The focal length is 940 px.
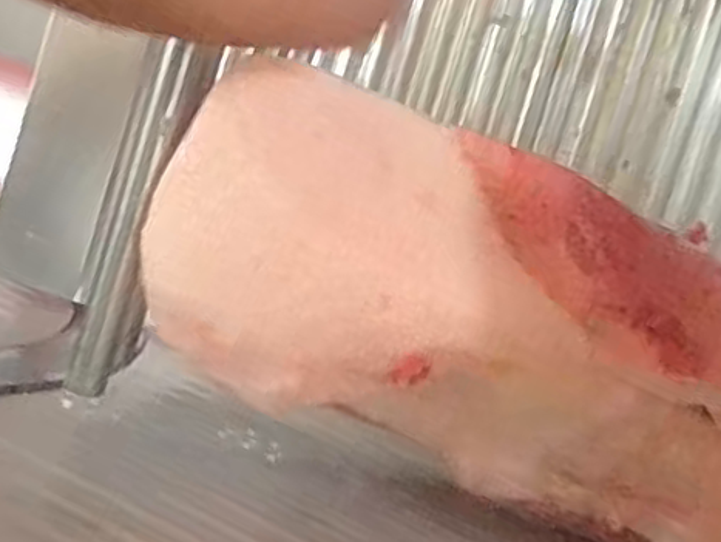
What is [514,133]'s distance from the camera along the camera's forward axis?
1.091ft

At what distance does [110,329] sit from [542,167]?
13.2cm

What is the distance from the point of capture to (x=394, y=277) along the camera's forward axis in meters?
0.245

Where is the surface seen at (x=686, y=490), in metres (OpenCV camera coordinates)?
(0.095, 0.063, 0.293)

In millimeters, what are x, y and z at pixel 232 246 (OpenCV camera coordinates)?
(-34, -7, 247)

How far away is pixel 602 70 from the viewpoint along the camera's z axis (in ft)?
1.081

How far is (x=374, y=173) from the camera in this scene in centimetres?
25.6

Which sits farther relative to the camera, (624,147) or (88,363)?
(624,147)

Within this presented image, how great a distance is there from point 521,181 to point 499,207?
0.039 ft

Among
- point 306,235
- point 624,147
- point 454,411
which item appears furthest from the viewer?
point 624,147

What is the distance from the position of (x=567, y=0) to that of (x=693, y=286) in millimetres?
115

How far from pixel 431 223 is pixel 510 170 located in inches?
1.24

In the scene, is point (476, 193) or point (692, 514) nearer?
point (476, 193)

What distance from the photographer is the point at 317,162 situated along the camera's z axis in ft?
0.827

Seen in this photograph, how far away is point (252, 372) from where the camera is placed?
0.845 ft

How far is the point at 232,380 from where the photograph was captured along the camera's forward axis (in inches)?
10.20

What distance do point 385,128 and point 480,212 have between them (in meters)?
0.035

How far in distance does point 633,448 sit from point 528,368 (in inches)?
2.04

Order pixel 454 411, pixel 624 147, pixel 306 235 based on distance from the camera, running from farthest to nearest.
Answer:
pixel 624 147 → pixel 454 411 → pixel 306 235

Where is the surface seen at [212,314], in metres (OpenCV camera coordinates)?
(-0.040, 0.011, 0.249)

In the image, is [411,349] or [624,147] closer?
[411,349]

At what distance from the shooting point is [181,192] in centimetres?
25.1

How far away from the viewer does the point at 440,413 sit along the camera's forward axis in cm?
27.2
